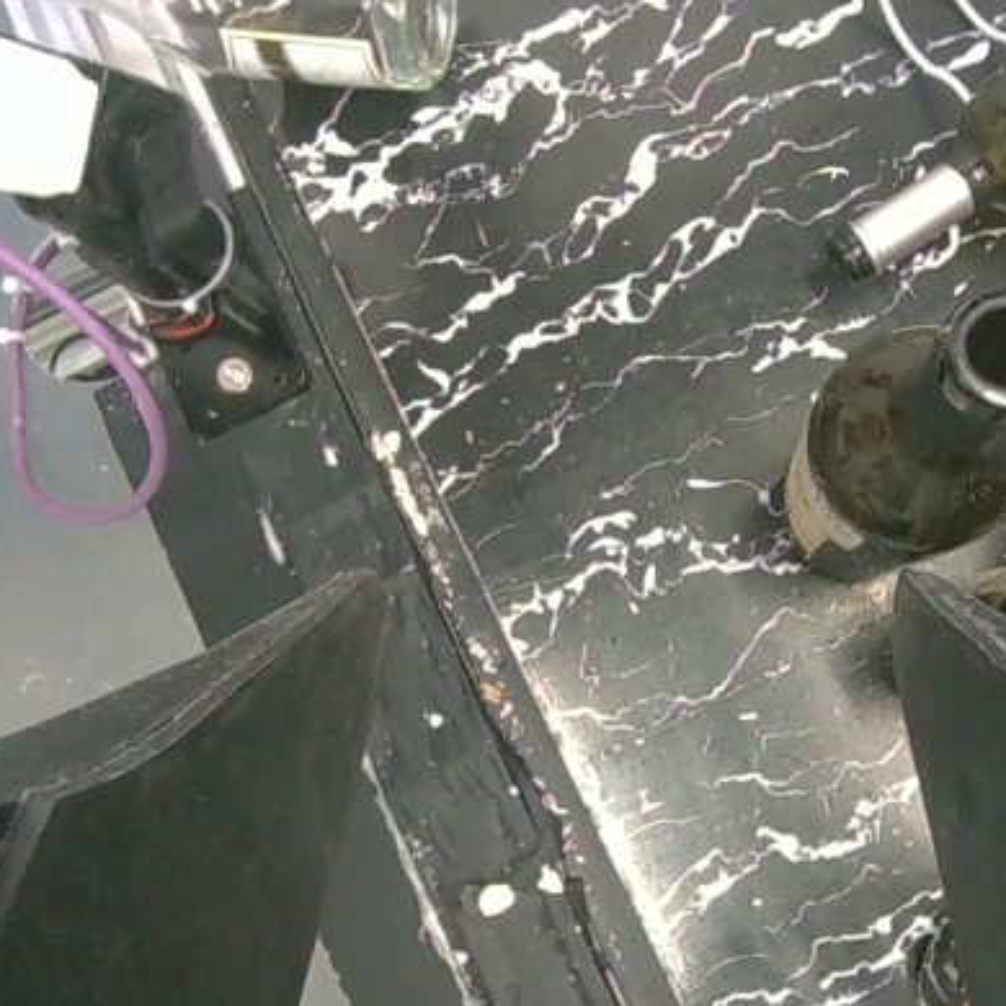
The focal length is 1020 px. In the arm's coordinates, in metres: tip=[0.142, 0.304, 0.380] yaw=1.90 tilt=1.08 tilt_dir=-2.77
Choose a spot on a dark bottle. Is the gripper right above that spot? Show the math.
Dark bottle: pixel (917, 452)
Spot straight below the gripper: (703, 660)
Offset right in the image ≈ 0.068 m
Offset up in the image ≈ 0.053 m
Image right, in the arm's axes = (cos(yaw), sin(yaw)) = (cos(1.90), sin(1.90)) = (-0.323, 0.946)
Image up, in the arm's axes = (-sin(yaw), cos(yaw)) = (-0.946, -0.323)
Move = offset right × image right + offset up × image up = 0.068 × (-0.323, 0.946) + 0.053 × (-0.946, -0.323) = (-0.072, 0.047) m
Goal = tip + move = (0.142, 0.304) + (-0.072, 0.047) = (0.070, 0.351) m
Distance to move = √((-0.072)² + 0.047²) = 0.086 m
Lined up (within 0.02 m)? 0.086 ≥ 0.02, so no
